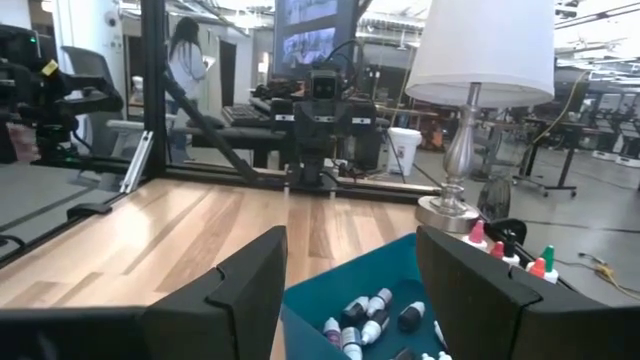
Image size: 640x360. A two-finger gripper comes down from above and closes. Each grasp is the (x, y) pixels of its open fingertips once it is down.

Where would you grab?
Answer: [[398, 312], [428, 330]]

